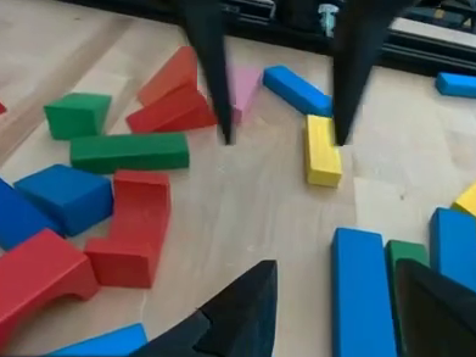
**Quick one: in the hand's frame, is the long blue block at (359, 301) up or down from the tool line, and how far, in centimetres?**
You'd move 6.6 cm down.

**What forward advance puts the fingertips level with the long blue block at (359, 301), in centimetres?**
That'd be 8.6 cm.

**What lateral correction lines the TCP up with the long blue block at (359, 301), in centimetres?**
From here, 2.3 cm to the right.

